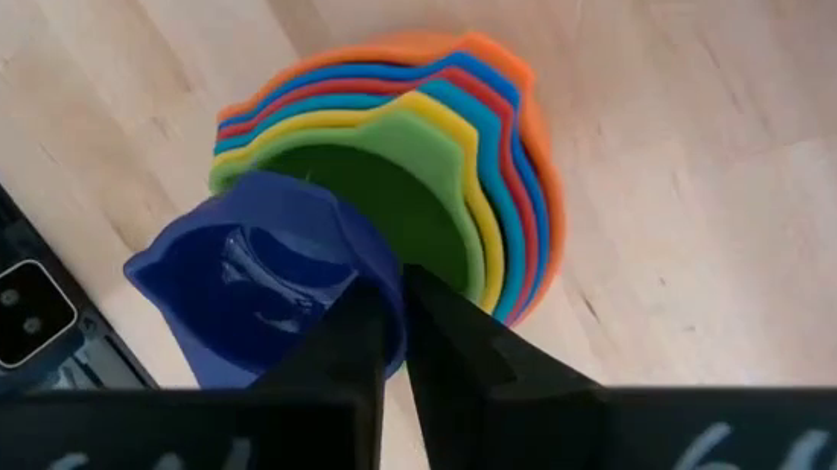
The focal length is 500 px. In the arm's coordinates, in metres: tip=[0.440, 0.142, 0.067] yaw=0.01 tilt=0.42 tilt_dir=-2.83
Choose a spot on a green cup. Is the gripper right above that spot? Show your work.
Green cup: pixel (391, 204)
Where the gripper would land: (458, 171)
Error right in the picture: about -0.003 m
Error up in the picture: about 0.018 m (measured in the arm's xy plane; from this camera angle, the point appears below the landing spot)
Picture right, in the arm's axes = (cos(yaw), sin(yaw)) = (cos(0.01), sin(0.01)) = (1.000, 0.010)
Picture up, in the arm's axes = (-sin(yaw), cos(yaw)) = (-0.010, 1.000)
Move = error right * picture right + error up * picture up = -0.003 * (1.000, 0.010) + 0.018 * (-0.010, 1.000) = (-0.003, 0.018) m
Target = tip + move = (0.440, 0.142) + (-0.003, 0.018) = (0.437, 0.160) m
Distance to move = sqrt((-0.003)^2 + 0.018^2) = 0.018 m
Lined up (within 0.02 m)? 0.018 < 0.02, so yes
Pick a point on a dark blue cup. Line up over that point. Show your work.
Dark blue cup: pixel (267, 276)
Where the gripper would land: (458, 171)
Error right in the picture: about -0.029 m
Error up in the picture: about -0.003 m
Picture right, in the arm's axes = (cos(yaw), sin(yaw)) = (cos(0.01), sin(0.01)) = (1.000, 0.010)
Picture up, in the arm's axes = (-sin(yaw), cos(yaw)) = (-0.010, 1.000)
Move = error right * picture right + error up * picture up = -0.029 * (1.000, 0.010) + (-0.003) * (-0.010, 1.000) = (-0.029, -0.003) m
Target = tip + move = (0.440, 0.142) + (-0.029, -0.003) = (0.411, 0.139) m
Distance to move = sqrt((-0.029)^2 + (-0.003)^2) = 0.029 m
Already lined up (within 0.02 m)? 0.029 >= 0.02, so no
